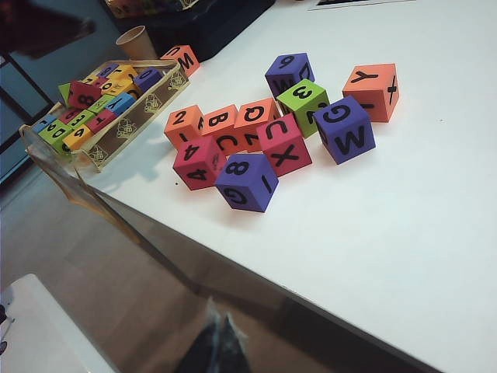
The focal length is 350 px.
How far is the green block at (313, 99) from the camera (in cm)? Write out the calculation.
Physical size ≈ 5.1 cm
Edges: (294, 116), (325, 90)
Size in the image = √((325 − 294)² + (116 − 90)²) = 40 px
Depth = focal length × physical size / size in the image = 350 × 5.1 / 40 = 44.6 cm
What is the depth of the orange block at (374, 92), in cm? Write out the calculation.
Physical size ≈ 7.3 cm
Edges: (342, 92), (398, 92)
Size in the image = 398 − 342 = 56 px
Depth = focal length × physical size / size in the image = 350 × 7.3 / 56 = 45.6 cm
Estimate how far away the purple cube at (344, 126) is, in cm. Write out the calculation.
Physical size ≈ 6.8 cm
Edges: (333, 103), (358, 154)
Size in the image = √((358 − 333)² + (154 − 103)²) = 57 px
Depth = focal length × physical size / size in the image = 350 × 6.8 / 57 = 41.8 cm
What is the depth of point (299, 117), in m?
0.461
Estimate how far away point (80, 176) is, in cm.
66.0
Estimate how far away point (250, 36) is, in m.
0.780
